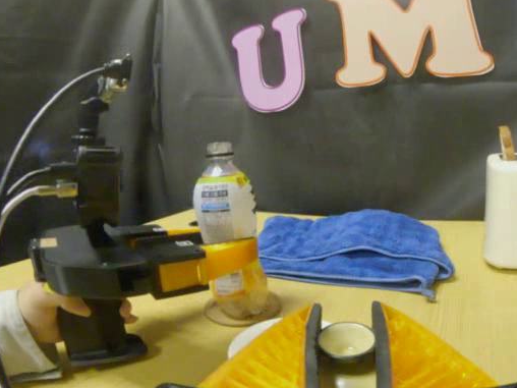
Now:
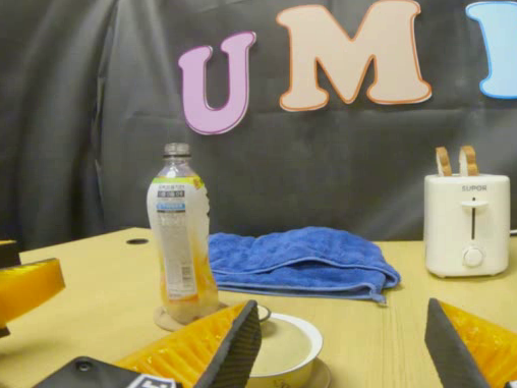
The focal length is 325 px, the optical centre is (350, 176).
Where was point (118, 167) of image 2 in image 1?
[181, 149]
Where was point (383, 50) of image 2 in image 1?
[439, 21]
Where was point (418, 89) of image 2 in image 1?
[480, 60]
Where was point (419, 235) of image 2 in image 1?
[481, 220]
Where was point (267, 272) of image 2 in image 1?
[320, 260]
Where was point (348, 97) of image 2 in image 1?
[406, 70]
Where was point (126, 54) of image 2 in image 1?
[178, 39]
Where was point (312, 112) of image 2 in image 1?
[370, 87]
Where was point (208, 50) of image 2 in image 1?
[259, 29]
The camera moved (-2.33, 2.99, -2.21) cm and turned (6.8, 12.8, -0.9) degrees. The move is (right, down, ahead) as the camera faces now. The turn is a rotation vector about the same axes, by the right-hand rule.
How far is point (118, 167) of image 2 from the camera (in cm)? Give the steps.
In image 1: (181, 149)
Lens distortion: too large to triangulate
Depth ≈ 87.9 cm
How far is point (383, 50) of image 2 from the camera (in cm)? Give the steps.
In image 1: (439, 21)
Lens distortion: too large to triangulate
Depth ≈ 75.4 cm
